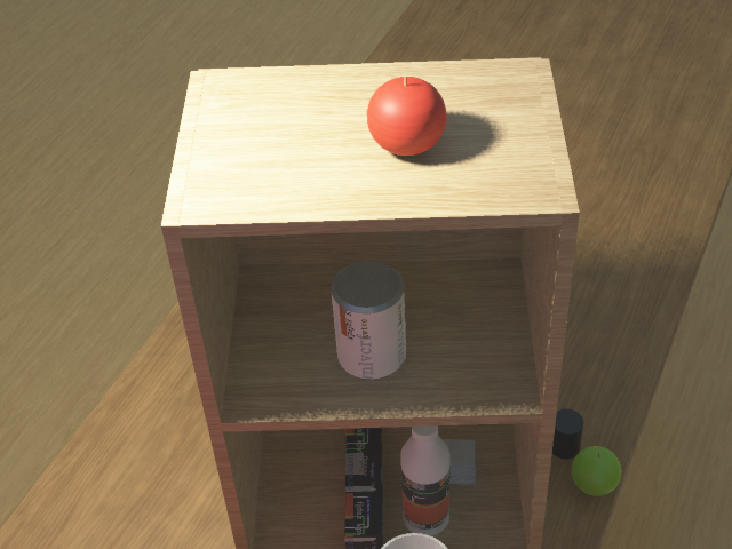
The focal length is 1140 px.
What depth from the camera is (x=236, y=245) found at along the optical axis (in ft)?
4.31

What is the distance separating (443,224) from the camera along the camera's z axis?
980 mm

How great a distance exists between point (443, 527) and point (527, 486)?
126mm

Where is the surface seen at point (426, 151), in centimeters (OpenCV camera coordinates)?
(5.5, -11.2, 103.9)

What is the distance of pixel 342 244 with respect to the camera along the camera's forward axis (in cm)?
131.2

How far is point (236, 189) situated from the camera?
1013 mm

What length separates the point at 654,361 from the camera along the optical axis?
5.188 feet

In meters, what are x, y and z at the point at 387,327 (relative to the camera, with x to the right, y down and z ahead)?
(0.021, 0.054, 1.152)

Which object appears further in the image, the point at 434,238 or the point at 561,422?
the point at 561,422

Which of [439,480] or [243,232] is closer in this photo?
[243,232]

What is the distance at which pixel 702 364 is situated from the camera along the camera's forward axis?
8.519ft

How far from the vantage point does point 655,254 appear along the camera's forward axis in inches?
68.24

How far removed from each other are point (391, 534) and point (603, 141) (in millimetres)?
858

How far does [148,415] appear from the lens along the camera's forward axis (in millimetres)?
1556

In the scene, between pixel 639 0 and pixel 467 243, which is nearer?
pixel 467 243

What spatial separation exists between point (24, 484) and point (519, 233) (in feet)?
5.07

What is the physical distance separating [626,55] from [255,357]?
117.6 cm
